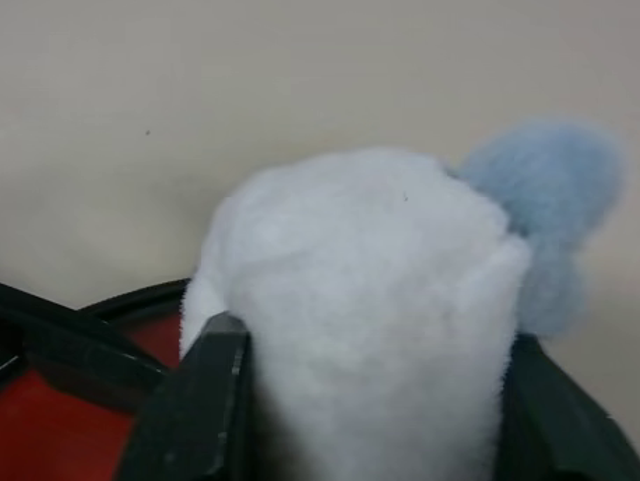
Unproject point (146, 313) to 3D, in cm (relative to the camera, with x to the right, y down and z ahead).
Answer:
(-5.3, 2.2, 16.4)

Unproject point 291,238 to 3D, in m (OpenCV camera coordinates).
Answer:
(-0.004, 0.000, 0.078)

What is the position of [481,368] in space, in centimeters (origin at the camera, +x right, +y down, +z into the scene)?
(2.0, 1.6, 7.0)

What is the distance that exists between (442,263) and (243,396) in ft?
0.099

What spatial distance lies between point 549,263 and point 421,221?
0.021m

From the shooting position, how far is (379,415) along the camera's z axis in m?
0.069

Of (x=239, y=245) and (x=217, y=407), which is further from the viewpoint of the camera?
(x=239, y=245)

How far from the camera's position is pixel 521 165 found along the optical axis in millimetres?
83

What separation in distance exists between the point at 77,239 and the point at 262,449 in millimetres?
150

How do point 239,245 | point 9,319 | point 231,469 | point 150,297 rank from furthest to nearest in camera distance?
point 150,297, point 9,319, point 239,245, point 231,469

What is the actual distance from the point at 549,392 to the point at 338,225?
0.111 feet

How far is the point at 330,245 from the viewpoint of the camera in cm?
7.4

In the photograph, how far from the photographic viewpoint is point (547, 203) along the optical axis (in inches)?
3.18

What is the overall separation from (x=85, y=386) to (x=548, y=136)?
116 mm

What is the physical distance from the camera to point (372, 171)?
84 millimetres

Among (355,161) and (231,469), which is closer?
(231,469)

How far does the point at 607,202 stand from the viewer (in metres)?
0.084

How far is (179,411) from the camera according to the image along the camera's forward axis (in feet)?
0.208

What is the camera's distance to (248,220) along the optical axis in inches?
3.33

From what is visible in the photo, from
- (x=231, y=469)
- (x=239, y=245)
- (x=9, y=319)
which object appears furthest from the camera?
(x=9, y=319)

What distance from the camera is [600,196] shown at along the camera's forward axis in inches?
3.28

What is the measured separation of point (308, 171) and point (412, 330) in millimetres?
32

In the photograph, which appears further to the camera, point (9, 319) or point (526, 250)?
point (9, 319)
